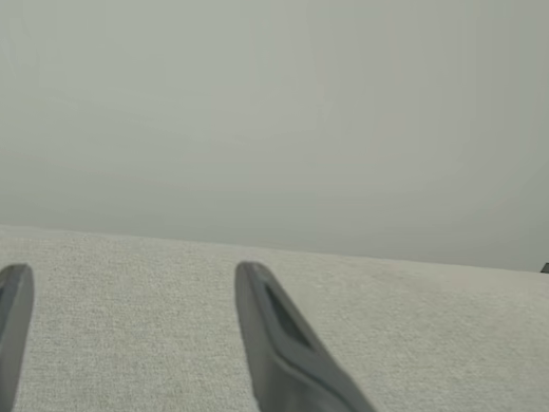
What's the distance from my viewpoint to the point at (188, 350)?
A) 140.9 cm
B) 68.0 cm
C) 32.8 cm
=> C
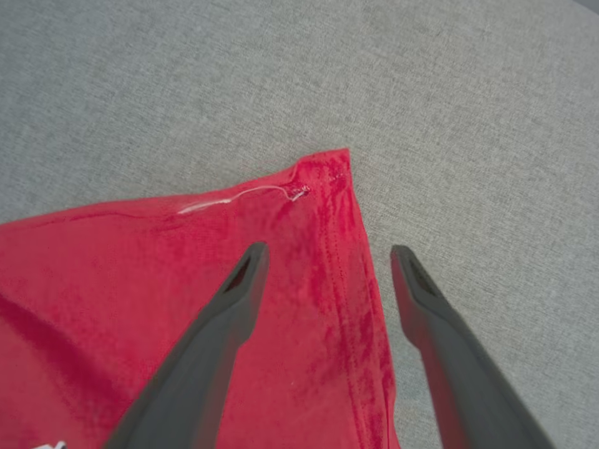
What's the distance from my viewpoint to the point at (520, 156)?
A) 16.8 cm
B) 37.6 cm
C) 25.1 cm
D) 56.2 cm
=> A
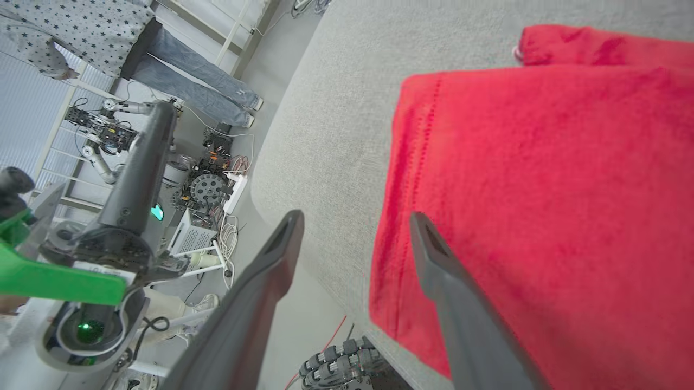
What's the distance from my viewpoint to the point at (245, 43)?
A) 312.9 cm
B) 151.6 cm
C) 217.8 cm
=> C
